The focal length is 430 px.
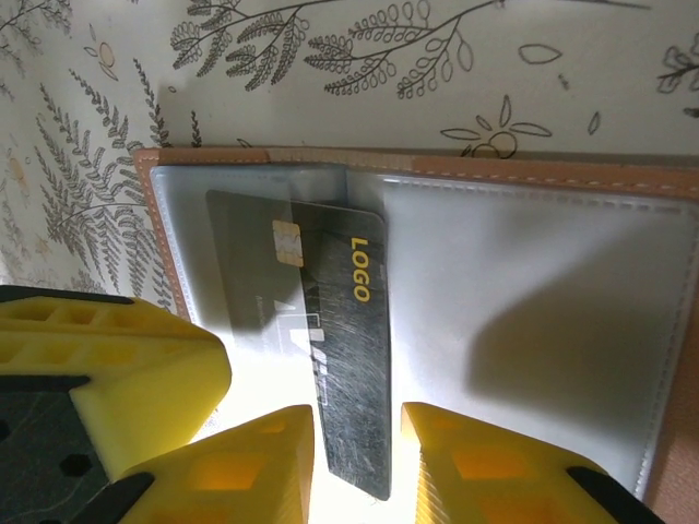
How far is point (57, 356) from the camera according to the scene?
100mm

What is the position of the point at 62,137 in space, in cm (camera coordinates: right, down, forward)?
(-12.1, -5.2, 17.6)

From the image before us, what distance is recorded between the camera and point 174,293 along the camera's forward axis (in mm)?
159

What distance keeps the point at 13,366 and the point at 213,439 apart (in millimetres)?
51

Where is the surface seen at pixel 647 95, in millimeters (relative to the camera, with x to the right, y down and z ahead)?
(44, -25, 63)

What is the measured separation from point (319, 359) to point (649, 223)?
0.080 metres

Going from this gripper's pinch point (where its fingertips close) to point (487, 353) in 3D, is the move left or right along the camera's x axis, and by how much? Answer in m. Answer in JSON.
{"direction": "right", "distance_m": 0.026}

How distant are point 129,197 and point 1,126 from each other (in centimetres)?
10.8

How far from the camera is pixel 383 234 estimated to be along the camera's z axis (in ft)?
0.292

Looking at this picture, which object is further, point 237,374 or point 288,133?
point 237,374

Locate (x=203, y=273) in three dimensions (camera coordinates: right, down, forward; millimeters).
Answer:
(-47, 4, 133)

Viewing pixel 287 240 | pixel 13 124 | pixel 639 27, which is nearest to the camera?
pixel 639 27

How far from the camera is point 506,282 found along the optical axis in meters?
0.080

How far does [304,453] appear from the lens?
7.9cm

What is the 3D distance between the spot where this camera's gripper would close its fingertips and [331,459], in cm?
4.6

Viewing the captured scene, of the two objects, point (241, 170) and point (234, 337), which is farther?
point (234, 337)

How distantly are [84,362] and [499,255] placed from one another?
0.093 meters

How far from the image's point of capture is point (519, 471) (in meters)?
0.066

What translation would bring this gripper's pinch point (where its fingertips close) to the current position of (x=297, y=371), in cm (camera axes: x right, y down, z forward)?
(-1.7, -0.4, 3.0)

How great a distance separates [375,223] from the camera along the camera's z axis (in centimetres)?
8.9

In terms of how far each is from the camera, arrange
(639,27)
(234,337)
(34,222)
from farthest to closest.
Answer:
(34,222) > (234,337) > (639,27)

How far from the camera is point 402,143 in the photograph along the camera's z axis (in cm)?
8.9

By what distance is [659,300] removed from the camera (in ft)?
0.224

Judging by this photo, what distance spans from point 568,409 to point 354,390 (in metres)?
0.051

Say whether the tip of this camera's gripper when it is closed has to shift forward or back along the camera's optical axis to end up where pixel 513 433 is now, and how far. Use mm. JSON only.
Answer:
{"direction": "back", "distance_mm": 20}

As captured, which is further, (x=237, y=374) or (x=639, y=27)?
(x=237, y=374)

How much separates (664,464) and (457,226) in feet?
0.184
